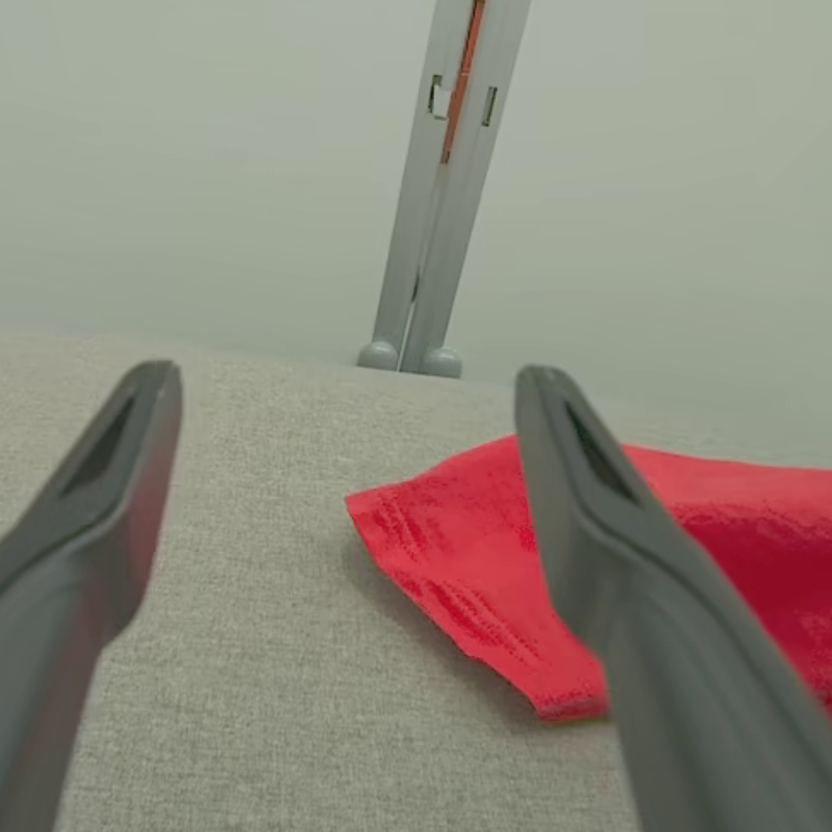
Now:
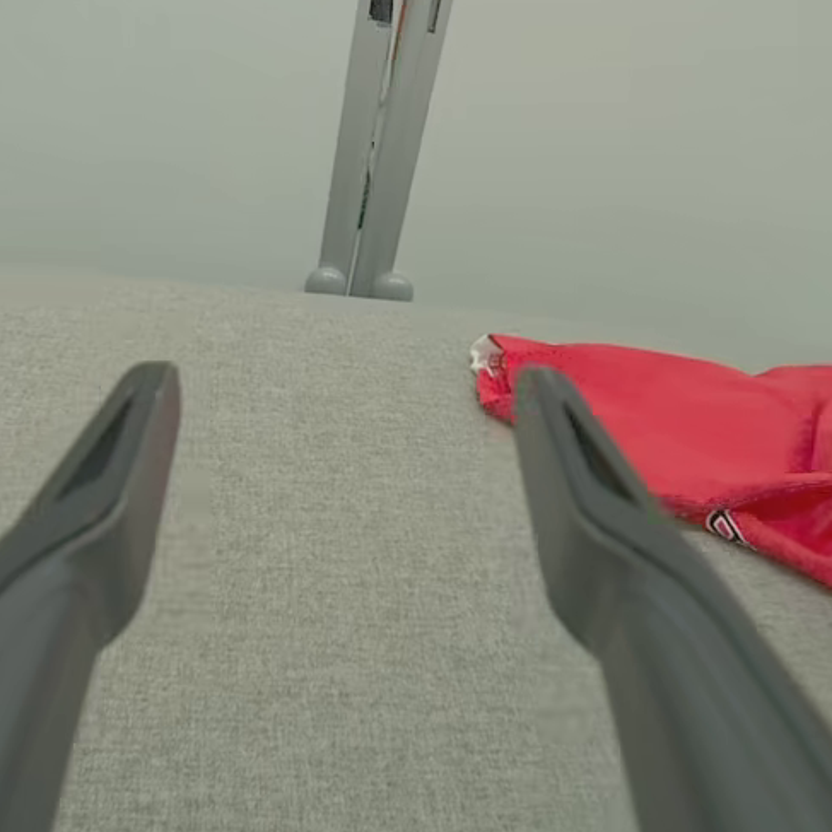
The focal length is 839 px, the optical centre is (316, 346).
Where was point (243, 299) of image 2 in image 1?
[309, 373]
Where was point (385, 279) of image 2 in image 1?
[435, 354]
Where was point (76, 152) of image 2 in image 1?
[149, 229]
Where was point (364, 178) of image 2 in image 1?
[418, 259]
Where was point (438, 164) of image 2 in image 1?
[489, 247]
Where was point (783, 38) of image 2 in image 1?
[824, 136]
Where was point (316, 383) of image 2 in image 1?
[379, 454]
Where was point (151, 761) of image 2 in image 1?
[238, 787]
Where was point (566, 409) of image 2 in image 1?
on the gripper
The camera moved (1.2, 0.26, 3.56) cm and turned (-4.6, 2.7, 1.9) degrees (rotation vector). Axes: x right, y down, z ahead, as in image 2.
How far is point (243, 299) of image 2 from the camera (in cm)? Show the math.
Match in image 1: (309, 373)
Lens distortion: small
With the camera's turn undone = (309, 373) rotated by (4.6, -2.7, -1.9) degrees = (269, 306)
Parallax in x = 269 - 243 = 26 px
Pixels from centre = 269 - 316 = -47 px
Depth = (focal length * move right - pixels from centre * move ahead) / parallax = (839 * 1.2 - (-47) * 3.56) / 26 = (1006.8 - (-167.32)) / 26 = 1174.12 / 26 = 45.2 cm
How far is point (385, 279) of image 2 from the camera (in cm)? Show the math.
Match in image 1: (435, 354)
Lens distortion: small
With the camera's turn undone = (435, 354) rotated by (4.6, -2.7, -1.9) degrees = (394, 283)
Parallax in x = 394 - 385 = 9 px, too small to triangulate
Estimated depth ≈ 83.1 cm
